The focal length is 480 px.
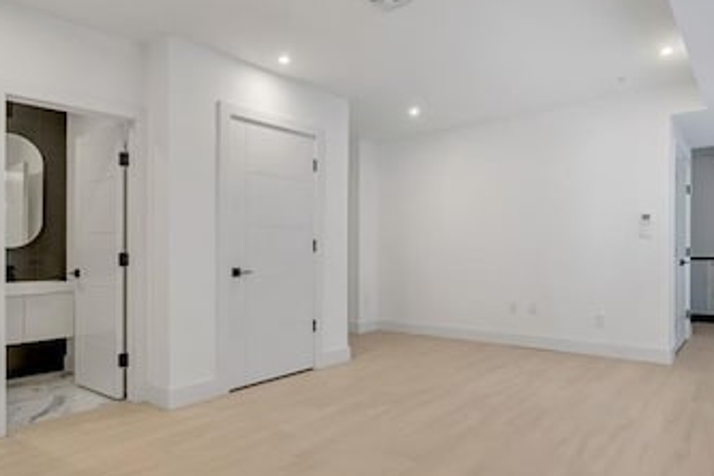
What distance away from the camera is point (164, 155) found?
356cm

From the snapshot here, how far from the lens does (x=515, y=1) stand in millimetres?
2986

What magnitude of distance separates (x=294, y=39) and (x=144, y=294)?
2.15 meters

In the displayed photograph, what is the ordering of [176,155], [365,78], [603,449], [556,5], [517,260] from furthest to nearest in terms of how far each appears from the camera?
[517,260] → [365,78] → [176,155] → [556,5] → [603,449]

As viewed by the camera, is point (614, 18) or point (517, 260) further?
point (517, 260)

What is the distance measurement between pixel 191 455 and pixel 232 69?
2836mm

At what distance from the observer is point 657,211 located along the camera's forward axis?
451 cm

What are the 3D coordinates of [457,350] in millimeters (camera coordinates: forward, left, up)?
(5240, -1133, -1255)

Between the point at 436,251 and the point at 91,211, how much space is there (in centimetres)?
387

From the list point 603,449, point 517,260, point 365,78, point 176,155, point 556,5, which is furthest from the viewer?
point 517,260

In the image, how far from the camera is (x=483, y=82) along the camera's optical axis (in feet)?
14.7

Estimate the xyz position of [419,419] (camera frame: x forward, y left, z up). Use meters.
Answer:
(3.07, -0.42, -1.18)

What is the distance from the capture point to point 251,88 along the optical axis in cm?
410

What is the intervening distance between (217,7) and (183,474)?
2696 millimetres

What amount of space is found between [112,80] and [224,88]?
0.76 meters

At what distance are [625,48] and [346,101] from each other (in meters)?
2.52

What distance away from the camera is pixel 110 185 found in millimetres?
3843

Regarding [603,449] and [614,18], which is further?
[614,18]

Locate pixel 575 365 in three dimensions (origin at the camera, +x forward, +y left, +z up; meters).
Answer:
(4.41, -2.08, -1.21)

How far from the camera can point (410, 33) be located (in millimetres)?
3473

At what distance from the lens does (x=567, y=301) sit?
16.7 feet

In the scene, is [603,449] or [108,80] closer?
[603,449]

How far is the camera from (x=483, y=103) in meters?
5.14
